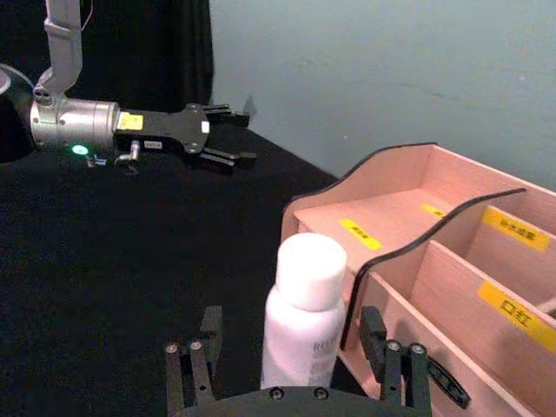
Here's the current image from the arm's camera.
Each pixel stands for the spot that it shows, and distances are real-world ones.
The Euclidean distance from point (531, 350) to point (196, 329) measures 24.9 cm.
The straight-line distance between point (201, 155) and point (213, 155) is 1.3 cm.
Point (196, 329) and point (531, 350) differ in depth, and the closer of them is point (531, 350).
